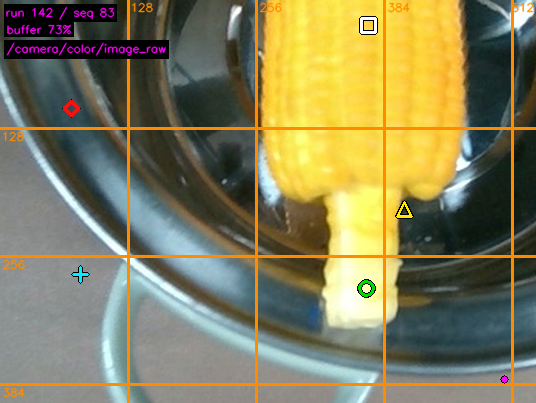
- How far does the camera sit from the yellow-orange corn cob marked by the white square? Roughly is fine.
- 14 centimetres
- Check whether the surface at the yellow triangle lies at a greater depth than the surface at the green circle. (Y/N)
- Y
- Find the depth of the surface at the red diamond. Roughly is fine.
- 16 centimetres
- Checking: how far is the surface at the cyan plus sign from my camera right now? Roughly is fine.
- 29 centimetres
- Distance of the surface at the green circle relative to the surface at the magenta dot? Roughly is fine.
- 17 centimetres
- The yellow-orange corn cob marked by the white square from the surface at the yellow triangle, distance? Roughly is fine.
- 9 centimetres
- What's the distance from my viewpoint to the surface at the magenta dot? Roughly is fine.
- 27 centimetres
